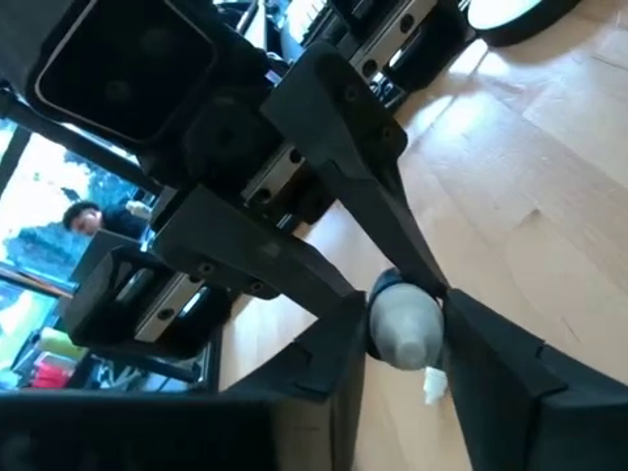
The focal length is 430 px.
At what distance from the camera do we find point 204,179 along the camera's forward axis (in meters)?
0.159

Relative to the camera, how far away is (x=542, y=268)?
0.914 feet

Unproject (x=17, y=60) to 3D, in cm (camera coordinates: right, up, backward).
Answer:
(-8.4, 5.0, -13.0)

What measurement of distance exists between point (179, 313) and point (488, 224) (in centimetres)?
25.8

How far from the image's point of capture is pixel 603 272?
242 mm

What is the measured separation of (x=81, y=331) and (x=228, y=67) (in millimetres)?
106

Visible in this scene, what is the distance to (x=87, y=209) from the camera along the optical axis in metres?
2.678

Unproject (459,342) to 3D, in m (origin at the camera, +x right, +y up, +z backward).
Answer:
(0.032, -0.024, -0.091)

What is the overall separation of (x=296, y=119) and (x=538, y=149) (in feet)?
0.913

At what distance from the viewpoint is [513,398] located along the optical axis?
64 mm

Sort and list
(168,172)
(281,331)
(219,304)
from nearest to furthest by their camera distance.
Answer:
1. (168,172)
2. (219,304)
3. (281,331)

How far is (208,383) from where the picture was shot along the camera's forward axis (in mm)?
628

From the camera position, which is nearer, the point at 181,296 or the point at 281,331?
the point at 181,296

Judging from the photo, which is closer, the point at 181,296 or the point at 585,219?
the point at 181,296

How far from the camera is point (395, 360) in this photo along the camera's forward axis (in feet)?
0.314

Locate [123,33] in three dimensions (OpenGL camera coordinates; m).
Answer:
(-0.055, 0.059, -0.129)

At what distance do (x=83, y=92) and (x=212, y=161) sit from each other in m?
0.044

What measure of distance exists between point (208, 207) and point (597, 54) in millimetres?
355

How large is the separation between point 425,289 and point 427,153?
0.385 metres

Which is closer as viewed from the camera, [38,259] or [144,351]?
[144,351]

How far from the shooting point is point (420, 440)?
0.297 metres

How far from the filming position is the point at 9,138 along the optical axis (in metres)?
2.842

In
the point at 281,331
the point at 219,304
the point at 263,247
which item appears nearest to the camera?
the point at 263,247
